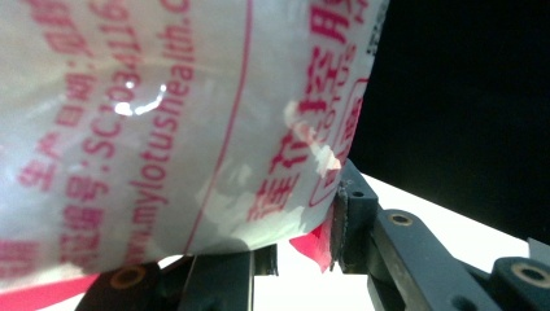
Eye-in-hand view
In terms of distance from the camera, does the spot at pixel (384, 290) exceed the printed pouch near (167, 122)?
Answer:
Yes.
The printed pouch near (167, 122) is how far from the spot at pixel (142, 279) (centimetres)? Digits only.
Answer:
4
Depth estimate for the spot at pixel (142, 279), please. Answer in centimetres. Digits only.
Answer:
6
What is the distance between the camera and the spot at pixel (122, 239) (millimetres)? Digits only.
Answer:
52
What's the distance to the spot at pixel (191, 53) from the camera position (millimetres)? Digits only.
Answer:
41
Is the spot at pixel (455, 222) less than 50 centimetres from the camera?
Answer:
Yes.
